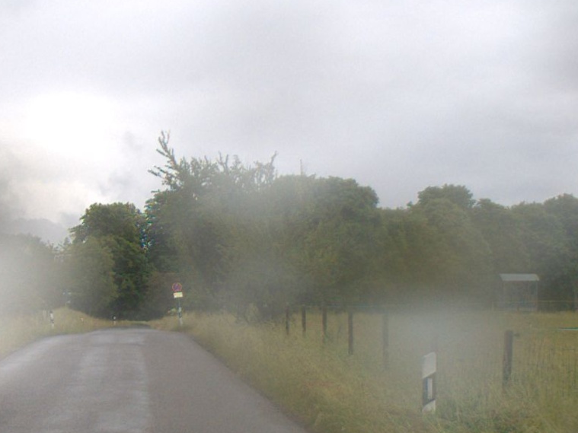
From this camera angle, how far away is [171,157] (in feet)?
183

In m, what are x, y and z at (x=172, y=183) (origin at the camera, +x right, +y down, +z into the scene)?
(-5.31, -1.47, 55.89)

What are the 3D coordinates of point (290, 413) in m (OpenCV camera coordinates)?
(0.02, 2.55, 16.65)

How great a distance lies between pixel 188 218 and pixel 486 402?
145 ft

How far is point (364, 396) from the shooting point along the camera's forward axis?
1315 centimetres

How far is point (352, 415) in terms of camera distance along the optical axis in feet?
45.0

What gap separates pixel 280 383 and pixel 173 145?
36711mm

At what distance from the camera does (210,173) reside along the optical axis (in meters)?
57.7

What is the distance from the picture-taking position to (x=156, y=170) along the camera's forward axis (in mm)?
58696

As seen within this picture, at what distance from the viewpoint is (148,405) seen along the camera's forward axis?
15.9m

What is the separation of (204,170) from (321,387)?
4065 centimetres

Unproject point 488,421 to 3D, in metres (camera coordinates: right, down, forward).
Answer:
(1.75, 1.72, 10.98)

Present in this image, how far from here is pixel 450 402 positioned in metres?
11.8

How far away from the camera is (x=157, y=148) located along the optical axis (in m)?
56.5

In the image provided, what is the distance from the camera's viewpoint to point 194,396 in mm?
17582
